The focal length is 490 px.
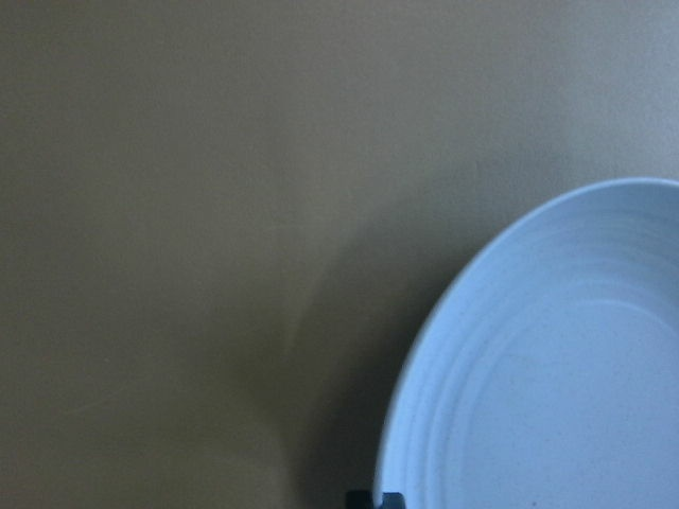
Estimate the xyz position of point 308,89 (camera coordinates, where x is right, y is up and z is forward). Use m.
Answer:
(-0.012, 0.064, 0.189)

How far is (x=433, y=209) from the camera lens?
20.3 cm

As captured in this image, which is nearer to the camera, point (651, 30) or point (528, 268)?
point (528, 268)

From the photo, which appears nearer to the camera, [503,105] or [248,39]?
[248,39]

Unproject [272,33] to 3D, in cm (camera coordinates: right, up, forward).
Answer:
(-2.6, 8.4, 18.5)

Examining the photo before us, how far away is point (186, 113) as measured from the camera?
177 mm

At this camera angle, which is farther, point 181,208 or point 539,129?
point 539,129

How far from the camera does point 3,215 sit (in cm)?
16.2

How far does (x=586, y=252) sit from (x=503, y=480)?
3.78 inches

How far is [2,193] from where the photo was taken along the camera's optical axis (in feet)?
0.53

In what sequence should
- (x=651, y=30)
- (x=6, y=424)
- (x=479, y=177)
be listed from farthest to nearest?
(x=651, y=30) > (x=479, y=177) > (x=6, y=424)

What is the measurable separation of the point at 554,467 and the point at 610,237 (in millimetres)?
96

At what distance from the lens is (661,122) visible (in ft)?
0.77

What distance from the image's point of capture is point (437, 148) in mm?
203

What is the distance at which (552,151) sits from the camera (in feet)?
0.71

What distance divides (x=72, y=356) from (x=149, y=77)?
10.0 cm

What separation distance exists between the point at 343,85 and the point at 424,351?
106 millimetres

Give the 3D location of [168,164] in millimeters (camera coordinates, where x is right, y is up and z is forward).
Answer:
(-61, 33, 176)

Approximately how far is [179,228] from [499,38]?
154 millimetres

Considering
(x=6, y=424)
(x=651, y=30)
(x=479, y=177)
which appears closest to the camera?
(x=6, y=424)

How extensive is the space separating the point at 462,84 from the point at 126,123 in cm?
13.2

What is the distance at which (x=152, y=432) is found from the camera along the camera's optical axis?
17.4 centimetres

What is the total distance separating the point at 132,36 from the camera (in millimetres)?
173
